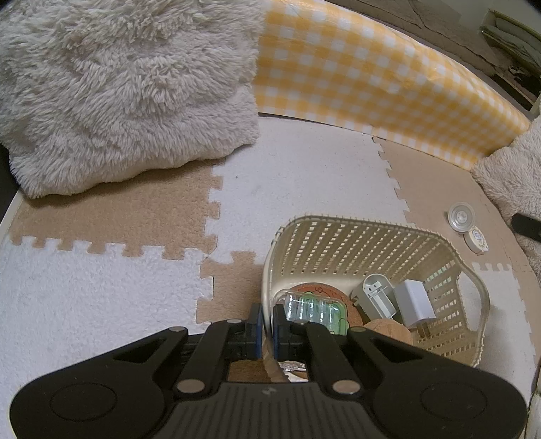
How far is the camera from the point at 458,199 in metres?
0.440

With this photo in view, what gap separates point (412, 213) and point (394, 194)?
4.4 centimetres

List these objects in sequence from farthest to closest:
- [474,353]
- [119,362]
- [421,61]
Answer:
[421,61]
[474,353]
[119,362]

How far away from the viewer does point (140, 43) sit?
0.192 metres

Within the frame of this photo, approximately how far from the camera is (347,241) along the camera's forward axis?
0.230 m

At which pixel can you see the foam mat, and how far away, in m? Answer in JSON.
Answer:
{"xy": [92, 291], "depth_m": 0.219}

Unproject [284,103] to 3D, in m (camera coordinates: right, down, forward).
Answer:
(0.025, -0.207, 0.439)

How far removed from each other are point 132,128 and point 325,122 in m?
0.345

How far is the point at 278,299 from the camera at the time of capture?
0.238 m

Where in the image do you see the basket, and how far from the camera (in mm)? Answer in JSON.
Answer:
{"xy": [375, 238], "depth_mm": 227}

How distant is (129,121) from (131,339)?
219 mm

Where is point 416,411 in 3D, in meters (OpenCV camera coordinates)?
(0.033, 0.041, 0.040)

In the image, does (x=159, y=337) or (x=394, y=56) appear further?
(x=394, y=56)

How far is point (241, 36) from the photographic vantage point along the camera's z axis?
0.835ft

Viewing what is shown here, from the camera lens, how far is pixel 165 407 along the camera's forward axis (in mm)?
45

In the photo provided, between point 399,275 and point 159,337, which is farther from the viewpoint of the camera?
point 399,275

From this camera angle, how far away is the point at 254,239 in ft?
0.967

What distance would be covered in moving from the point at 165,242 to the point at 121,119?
0.144 metres

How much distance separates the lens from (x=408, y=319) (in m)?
0.223
